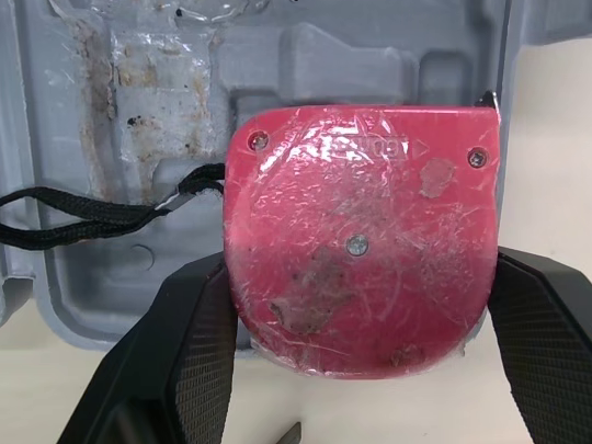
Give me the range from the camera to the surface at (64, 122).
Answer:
11.6 cm.
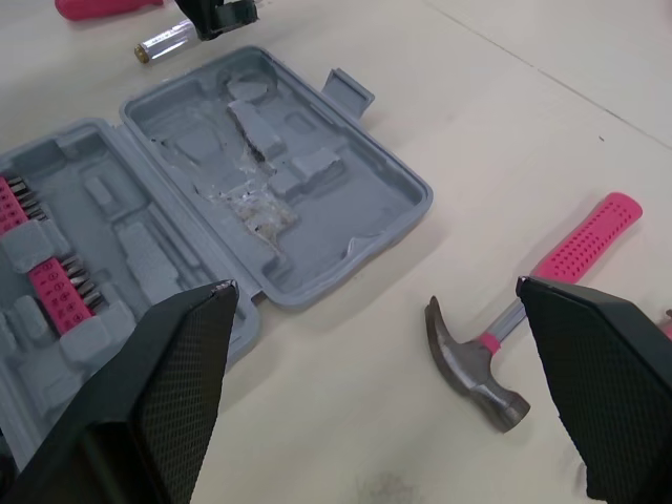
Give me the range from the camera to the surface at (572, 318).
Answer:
7.8 cm.
